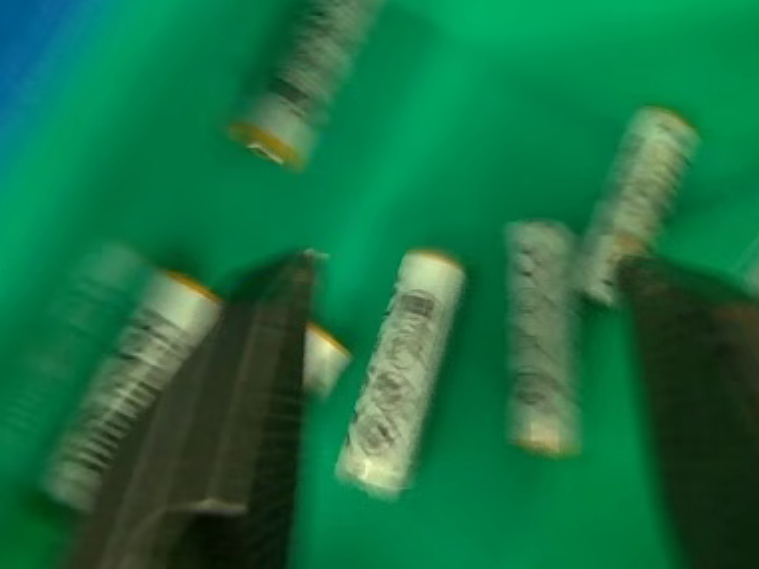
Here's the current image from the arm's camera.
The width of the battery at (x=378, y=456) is 1.5 centimeters.
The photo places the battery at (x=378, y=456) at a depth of 16.7 centimeters.
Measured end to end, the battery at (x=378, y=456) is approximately 5.4 centimeters.
